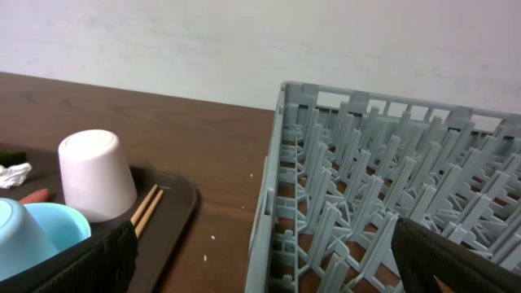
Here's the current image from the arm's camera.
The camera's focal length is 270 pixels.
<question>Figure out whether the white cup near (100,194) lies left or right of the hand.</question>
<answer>left</answer>
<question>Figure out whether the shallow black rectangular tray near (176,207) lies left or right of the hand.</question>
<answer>left</answer>
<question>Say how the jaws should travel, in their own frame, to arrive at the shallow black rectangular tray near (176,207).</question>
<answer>10.2 cm to the left; 13.2 cm down; 19.1 cm forward</answer>
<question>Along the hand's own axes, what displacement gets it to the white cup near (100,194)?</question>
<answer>16.8 cm to the left; 9.1 cm down; 15.8 cm forward</answer>
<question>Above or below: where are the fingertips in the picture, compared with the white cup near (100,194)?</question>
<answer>below</answer>
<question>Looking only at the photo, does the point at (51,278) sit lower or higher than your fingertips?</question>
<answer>lower</answer>
